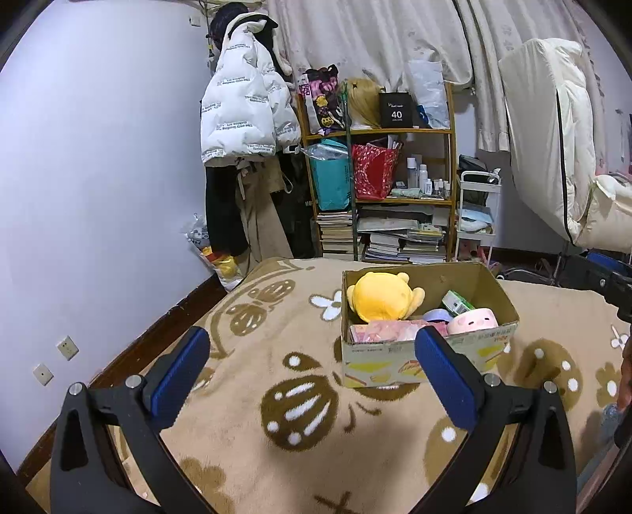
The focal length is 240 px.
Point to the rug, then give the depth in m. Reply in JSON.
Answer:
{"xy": [277, 395], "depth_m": 0.310}

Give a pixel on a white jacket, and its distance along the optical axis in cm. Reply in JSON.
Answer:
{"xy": [241, 115], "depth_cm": 76.8}

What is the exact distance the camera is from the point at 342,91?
2.968 feet

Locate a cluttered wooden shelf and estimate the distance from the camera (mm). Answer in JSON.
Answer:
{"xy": [395, 190], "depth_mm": 1081}

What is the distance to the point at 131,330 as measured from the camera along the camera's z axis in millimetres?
906

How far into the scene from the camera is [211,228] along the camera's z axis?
110.1cm

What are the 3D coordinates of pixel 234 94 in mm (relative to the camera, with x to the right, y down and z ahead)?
(-297, -625, 743)

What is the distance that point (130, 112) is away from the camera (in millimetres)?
748

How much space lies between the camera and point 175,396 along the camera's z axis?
66 millimetres

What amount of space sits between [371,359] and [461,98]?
4.367ft

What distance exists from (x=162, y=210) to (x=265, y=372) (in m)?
1.03

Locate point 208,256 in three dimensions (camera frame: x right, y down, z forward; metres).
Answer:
(-0.526, -0.007, 1.162)

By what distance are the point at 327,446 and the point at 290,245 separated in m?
1.11

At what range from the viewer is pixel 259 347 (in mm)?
394

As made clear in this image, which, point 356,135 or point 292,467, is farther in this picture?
point 356,135

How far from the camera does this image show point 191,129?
1.07 meters

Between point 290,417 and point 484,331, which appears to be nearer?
point 484,331

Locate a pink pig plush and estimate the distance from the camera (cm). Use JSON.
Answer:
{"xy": [472, 320], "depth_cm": 26.4}

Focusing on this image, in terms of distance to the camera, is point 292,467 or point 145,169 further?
point 145,169

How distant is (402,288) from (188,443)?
1.246 ft

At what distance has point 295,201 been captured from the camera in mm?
1279

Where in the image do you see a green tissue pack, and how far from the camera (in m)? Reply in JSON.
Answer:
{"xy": [457, 303], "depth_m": 0.320}

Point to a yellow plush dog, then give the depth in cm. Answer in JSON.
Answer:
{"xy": [381, 297], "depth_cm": 32.6}
